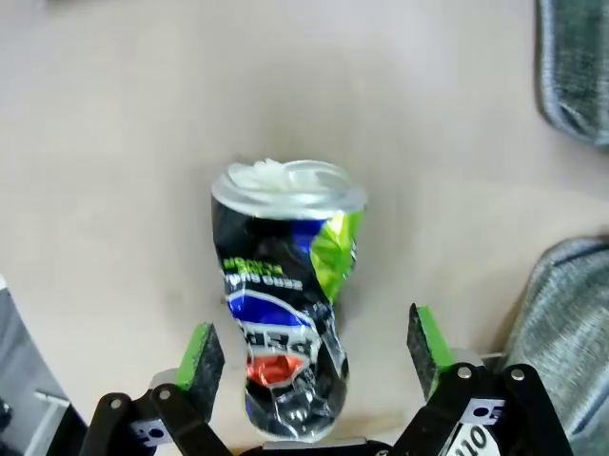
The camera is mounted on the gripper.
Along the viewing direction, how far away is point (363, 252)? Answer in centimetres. 16.7 centimetres or so.
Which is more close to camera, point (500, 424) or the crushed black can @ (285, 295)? The nearer one is point (500, 424).
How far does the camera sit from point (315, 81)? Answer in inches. Around 5.3 inches.
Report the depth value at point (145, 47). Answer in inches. I'd estimate 5.0 inches.
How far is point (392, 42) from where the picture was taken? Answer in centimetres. Close to 12.5 centimetres.
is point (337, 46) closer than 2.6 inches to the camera no
